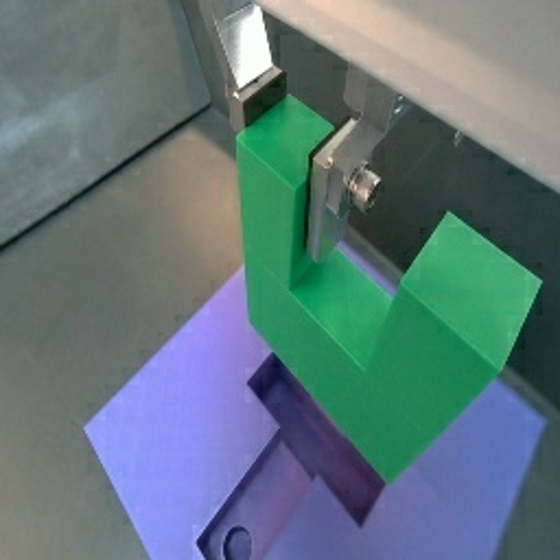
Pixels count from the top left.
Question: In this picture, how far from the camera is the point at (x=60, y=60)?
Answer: 40.4 cm

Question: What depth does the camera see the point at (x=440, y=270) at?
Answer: 10.5 cm

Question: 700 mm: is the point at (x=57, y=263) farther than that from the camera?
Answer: no

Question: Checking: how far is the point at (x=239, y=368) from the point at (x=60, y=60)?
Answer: 36.9 cm

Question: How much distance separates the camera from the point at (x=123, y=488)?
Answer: 21.9 cm

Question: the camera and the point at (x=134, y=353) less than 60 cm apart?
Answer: yes

